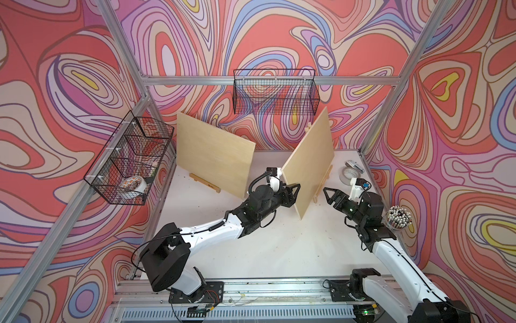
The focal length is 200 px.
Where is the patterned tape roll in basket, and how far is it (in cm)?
(139, 184), 72.7 cm
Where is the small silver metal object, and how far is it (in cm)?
(354, 164), 112.2 cm
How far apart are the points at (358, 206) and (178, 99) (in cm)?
95.0
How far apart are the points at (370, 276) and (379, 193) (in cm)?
57.3
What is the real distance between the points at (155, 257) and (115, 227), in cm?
45.0
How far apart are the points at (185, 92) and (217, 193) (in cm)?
52.7
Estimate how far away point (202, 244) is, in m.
0.474
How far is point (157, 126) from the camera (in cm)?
107.9
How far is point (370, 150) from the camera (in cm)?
119.2
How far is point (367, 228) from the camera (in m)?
0.609
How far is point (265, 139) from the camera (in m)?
1.200
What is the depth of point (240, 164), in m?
0.874
